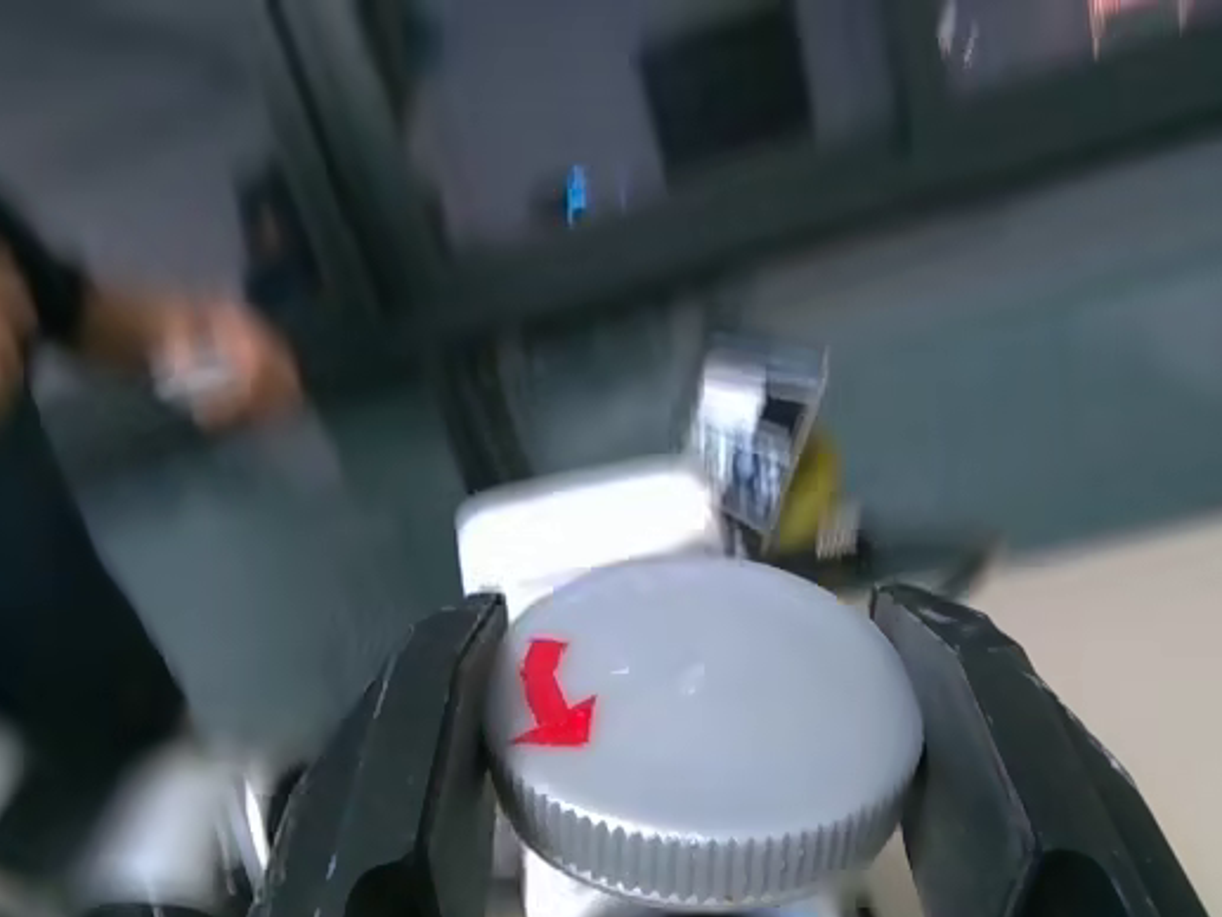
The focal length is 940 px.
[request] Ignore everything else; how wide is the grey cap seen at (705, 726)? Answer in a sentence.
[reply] That'd be about 5.0 cm.
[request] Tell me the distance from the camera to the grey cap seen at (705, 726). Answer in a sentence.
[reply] It's roughly 10.5 cm from the lens.
